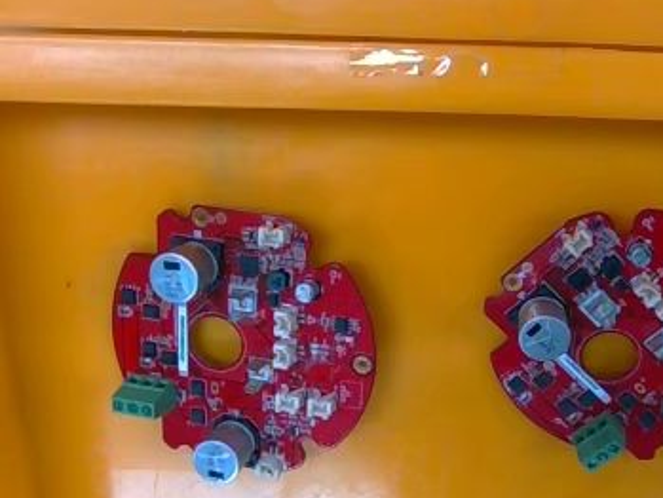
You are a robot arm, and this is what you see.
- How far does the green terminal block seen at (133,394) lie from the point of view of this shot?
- Roughly 24.7 centimetres from the viewpoint.
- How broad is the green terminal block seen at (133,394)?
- I'd put it at 1.9 centimetres.
